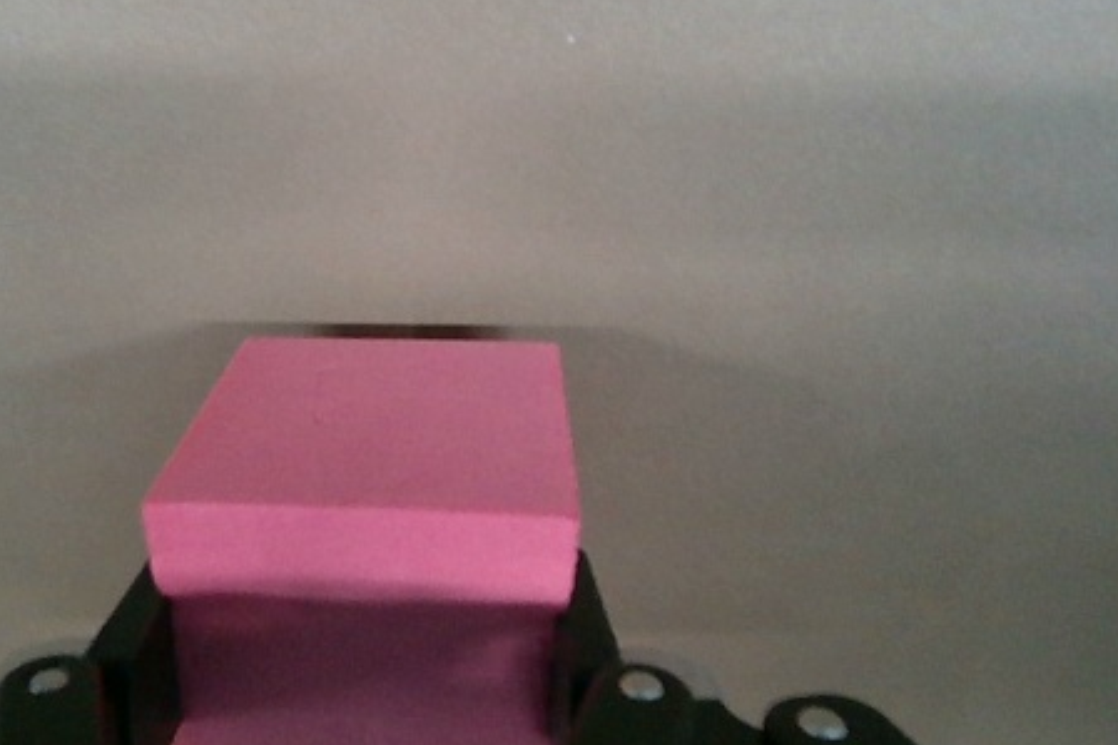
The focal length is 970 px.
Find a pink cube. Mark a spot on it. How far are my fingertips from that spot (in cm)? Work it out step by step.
Where the fingertips would meet: pixel (370, 624), depth ≈ 16.4 cm
Pink cube: pixel (359, 517), depth ≈ 12.9 cm
Ahead = object depth − fingertip depth = 12.9 − 16.4 = -3.5 cm
Right of the fingertips ≈ 0.1 cm
Down from the fingertips ≈ -2.8 cm
Total distance = √(ahead² + right² + down²) = √((-3.5)² + 0.1² + (-2.8)²) = 4.5 cm
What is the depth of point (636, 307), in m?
0.200
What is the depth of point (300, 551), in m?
0.131
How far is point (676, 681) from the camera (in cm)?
11.6
